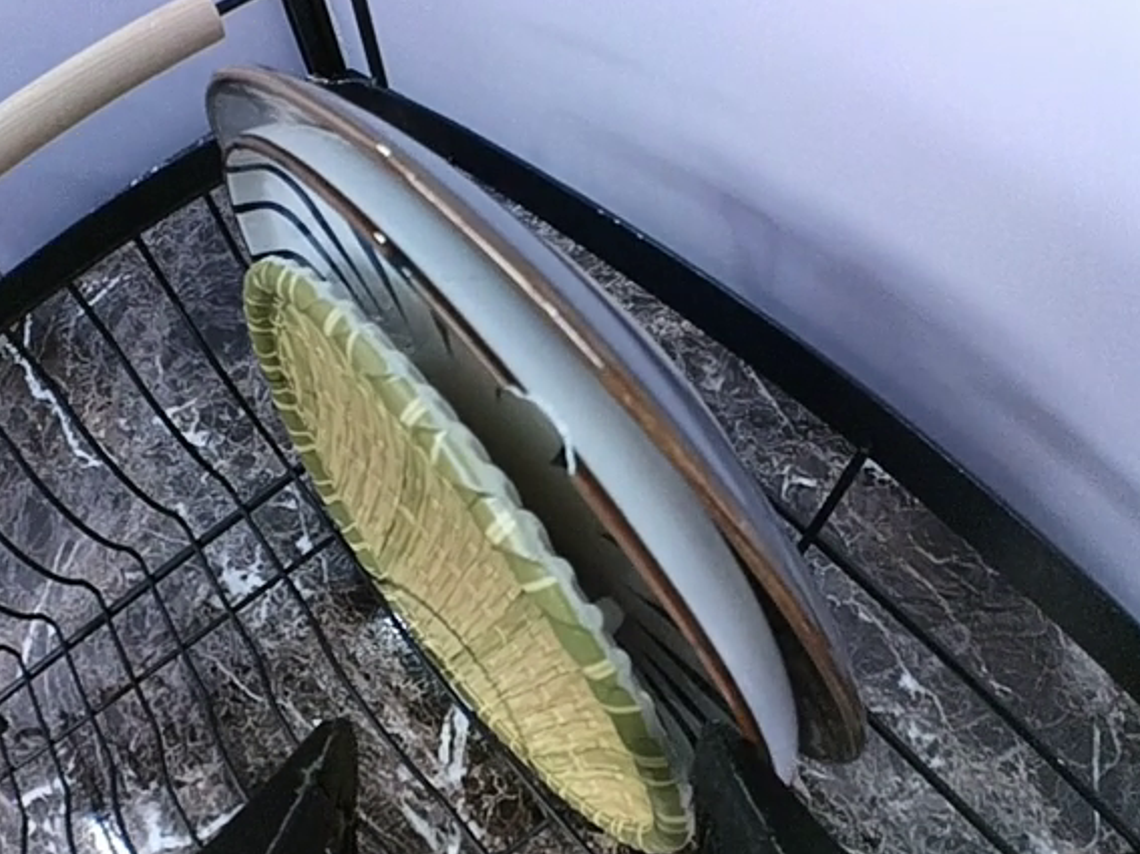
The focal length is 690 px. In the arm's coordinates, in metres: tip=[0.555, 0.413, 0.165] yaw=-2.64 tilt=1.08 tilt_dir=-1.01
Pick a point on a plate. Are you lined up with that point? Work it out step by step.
Plate: at (612, 447)
Where the gripper would land if lowered straight down: (570, 800)
Offset right in the image ~ 0.015 m
Offset up in the image ~ 0.029 m
Image right, in the arm's axes = (cos(yaw), sin(yaw)) = (cos(-2.64), sin(-2.64)) = (-0.877, -0.481)
Image up, in the arm's axes = (-sin(yaw), cos(yaw)) = (0.481, -0.877)
Move = offset right * image right + offset up * image up = 0.015 * (-0.877, -0.481) + 0.029 * (0.481, -0.877) = (0.001, -0.033) m
New position = tip + move = (0.555, 0.413) + (0.001, -0.033) = (0.556, 0.380) m
Length of the move = sqrt(0.001**2 + (-0.033)**2) = 0.033 m
Lined up (within 0.02 m)? 0.033 >= 0.02, so no
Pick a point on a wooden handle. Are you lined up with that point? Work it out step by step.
Wooden handle: at (137, 53)
Where the gripper would land if lowered straight down: (570, 800)
Offset right in the image ~ -0.107 m
Offset up in the image ~ 0.164 m
Image right, in the arm's axes = (cos(yaw), sin(yaw)) = (cos(-2.64), sin(-2.64)) = (-0.877, -0.481)
Image up, in the arm's axes = (-sin(yaw), cos(yaw)) = (0.481, -0.877)
Move = offset right * image right + offset up * image up = -0.107 * (-0.877, -0.481) + 0.164 * (0.481, -0.877) = (0.173, -0.092) m
New position = tip + move = (0.555, 0.413) + (0.173, -0.092) = (0.728, 0.321) m
Length of the move = sqrt(0.173**2 + (-0.092)**2) = 0.196 m
Lined up (within 0.02 m)? 0.196 >= 0.02, so no
